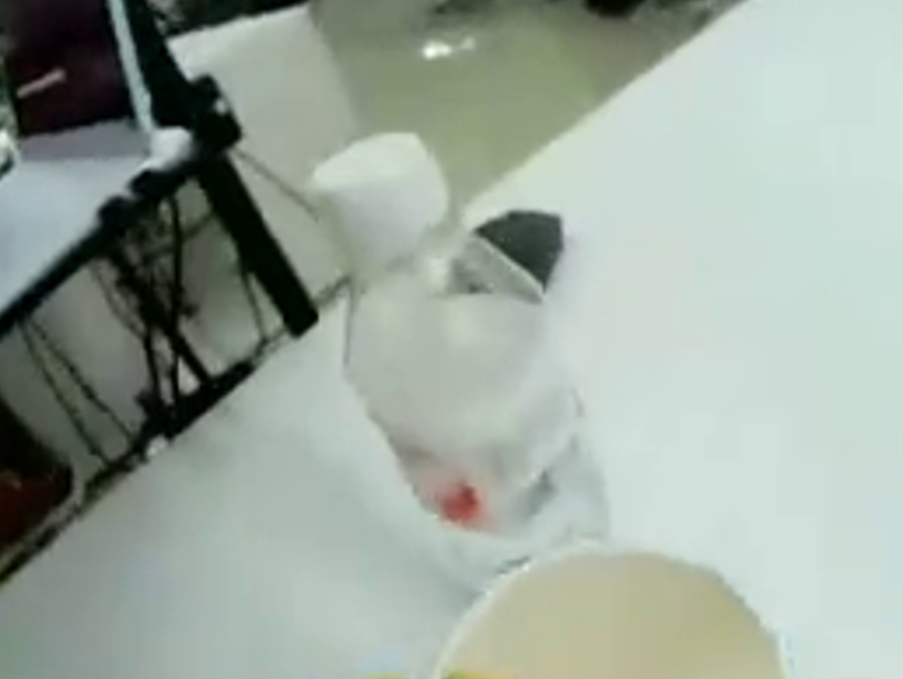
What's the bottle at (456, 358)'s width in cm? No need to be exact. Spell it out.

Six centimetres

